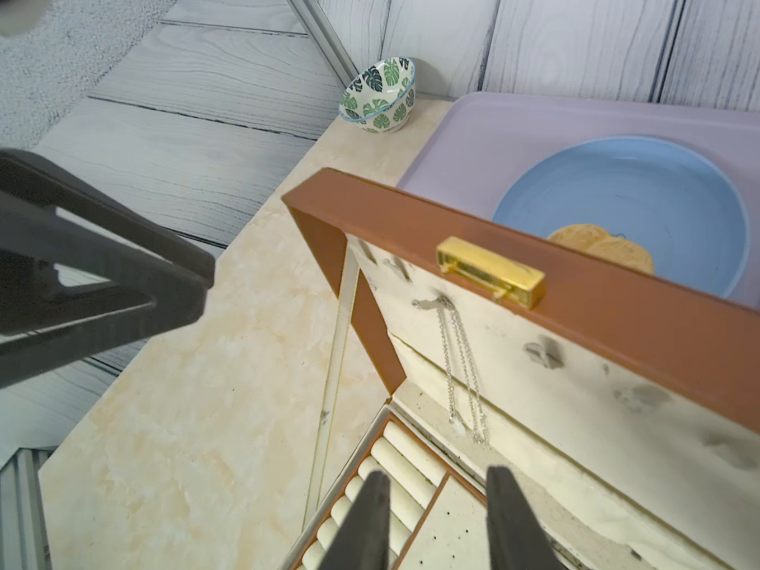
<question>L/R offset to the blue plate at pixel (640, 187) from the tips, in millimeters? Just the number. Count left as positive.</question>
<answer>-180</answer>
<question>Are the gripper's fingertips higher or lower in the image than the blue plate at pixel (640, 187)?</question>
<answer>lower</answer>
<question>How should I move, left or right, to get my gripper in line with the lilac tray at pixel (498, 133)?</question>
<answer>right</answer>
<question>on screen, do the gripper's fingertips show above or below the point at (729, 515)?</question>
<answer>above</answer>
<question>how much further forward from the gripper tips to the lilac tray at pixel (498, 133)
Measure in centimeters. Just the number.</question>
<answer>40.6</answer>
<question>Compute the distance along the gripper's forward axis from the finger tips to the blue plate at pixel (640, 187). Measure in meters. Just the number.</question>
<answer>0.266</answer>
